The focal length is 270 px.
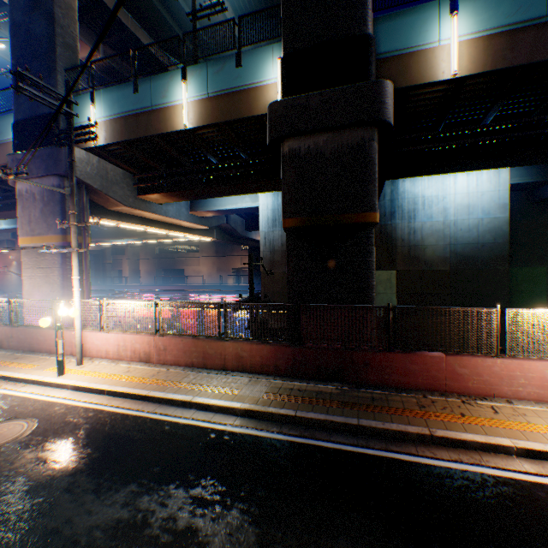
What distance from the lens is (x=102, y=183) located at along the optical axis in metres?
14.3

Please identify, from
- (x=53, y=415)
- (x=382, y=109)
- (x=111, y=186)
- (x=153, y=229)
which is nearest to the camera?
(x=53, y=415)

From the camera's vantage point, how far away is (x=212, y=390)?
24.8ft

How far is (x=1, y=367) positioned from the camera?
32.0 ft

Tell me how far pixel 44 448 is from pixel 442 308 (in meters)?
9.51

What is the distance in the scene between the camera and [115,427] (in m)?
6.27

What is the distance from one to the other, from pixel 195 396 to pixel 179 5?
28400mm

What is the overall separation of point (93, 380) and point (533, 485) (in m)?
10.5

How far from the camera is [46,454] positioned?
5.41 meters

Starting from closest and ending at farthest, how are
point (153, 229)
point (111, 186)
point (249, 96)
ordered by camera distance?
1. point (249, 96)
2. point (111, 186)
3. point (153, 229)

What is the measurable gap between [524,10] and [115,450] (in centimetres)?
1587

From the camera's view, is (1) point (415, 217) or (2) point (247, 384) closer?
(2) point (247, 384)

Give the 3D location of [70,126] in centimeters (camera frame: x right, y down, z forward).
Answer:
(-712, -517, 959)

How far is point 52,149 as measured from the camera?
12.8m

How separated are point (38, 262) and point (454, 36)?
19.3m

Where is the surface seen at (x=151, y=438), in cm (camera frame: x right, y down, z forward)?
(-262, 351, 583)

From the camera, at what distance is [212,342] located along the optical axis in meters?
9.02

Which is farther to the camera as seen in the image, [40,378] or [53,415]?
[40,378]

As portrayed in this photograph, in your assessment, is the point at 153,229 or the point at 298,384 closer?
the point at 298,384

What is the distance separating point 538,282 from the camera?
1730 centimetres

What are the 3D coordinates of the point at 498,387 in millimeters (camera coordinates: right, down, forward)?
(5544, 2798, 6758)

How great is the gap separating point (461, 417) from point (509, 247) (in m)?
16.8

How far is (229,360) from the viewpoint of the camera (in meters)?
8.86
